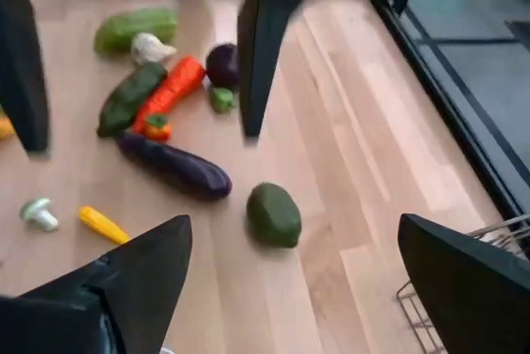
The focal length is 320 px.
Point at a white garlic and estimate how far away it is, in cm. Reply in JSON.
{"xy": [151, 45], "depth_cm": 44.7}
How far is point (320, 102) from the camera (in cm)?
48.9
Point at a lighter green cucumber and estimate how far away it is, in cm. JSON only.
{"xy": [134, 29], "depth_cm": 46.2}
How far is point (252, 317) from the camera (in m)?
0.317
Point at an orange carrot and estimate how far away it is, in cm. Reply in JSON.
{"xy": [168, 90], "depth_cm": 42.5}
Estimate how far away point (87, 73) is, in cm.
45.7
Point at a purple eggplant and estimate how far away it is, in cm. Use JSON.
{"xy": [174, 163], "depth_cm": 35.9}
